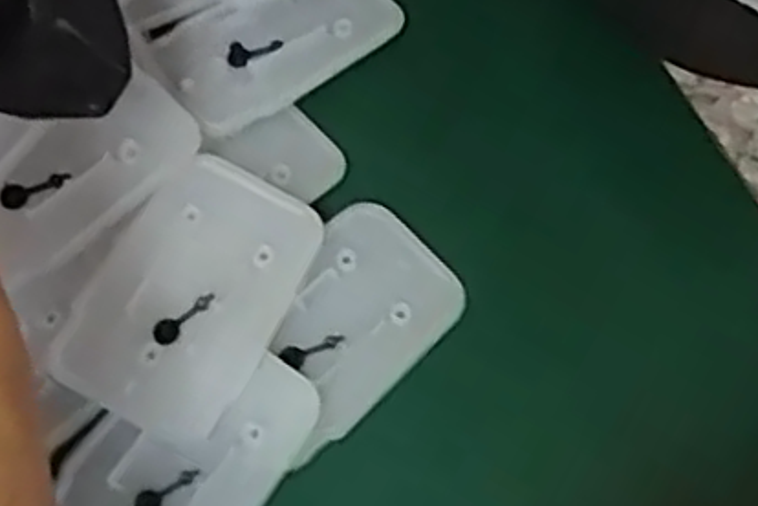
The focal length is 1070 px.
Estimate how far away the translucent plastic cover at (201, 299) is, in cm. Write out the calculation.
Opposite edges: (259, 179), (122, 419)
True size ≈ 6.9 cm
Apparent size = √((259 - 122)² + (419 - 179)²) = 276 px
Depth = focal length · true size / apparent size = 1070 · 6.9 / 276 = 26.8 cm
